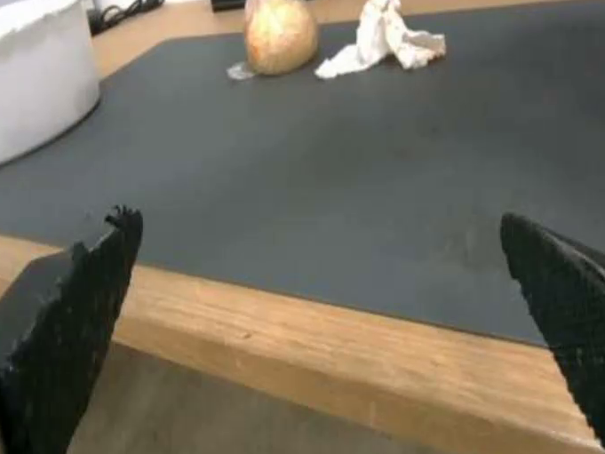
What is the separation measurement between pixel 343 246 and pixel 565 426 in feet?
0.427

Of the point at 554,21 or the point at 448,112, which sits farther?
the point at 554,21

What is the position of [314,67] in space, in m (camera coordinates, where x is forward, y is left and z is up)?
(0.462, -0.012, 0.127)

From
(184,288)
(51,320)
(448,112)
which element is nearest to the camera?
(51,320)

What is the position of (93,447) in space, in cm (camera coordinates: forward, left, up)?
(116.3, 57.0, -45.1)

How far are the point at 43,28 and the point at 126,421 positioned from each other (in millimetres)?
998

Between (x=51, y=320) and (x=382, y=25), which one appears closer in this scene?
(x=51, y=320)

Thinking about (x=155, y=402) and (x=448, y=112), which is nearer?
(x=448, y=112)

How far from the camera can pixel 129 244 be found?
116 mm

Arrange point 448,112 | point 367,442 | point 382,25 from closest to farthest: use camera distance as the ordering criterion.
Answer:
1. point 448,112
2. point 382,25
3. point 367,442

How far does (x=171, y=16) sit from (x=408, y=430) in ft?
2.616

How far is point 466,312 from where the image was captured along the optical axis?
210 mm

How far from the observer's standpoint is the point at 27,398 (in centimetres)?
7.3

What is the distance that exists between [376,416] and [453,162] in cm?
15.4

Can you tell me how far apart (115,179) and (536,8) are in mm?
442

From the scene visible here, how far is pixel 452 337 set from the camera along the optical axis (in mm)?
203

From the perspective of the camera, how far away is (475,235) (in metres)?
0.244

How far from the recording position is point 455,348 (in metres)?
0.198

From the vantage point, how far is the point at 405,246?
0.249 meters

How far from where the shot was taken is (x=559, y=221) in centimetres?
23.8

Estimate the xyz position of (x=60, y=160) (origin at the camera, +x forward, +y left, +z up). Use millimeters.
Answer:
(425, 242, 50)

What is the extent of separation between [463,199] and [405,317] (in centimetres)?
8.3

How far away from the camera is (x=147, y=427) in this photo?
1.178 meters
